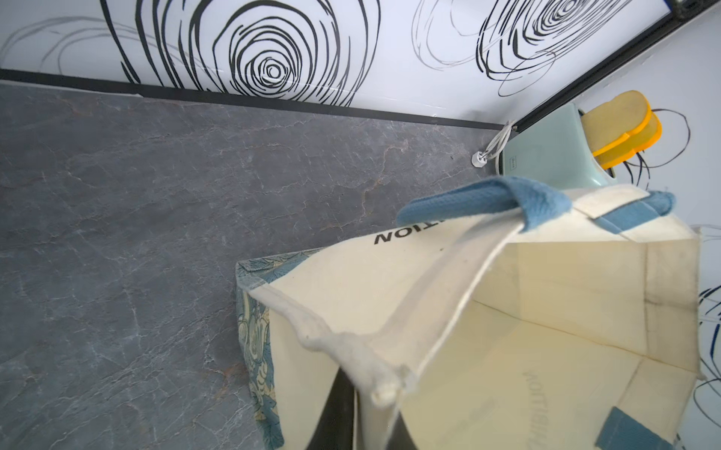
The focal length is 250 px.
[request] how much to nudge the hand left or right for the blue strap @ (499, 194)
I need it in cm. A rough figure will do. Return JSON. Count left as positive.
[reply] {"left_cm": -5}
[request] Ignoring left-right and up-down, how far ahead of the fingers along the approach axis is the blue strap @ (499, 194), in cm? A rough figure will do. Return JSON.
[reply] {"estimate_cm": 2}
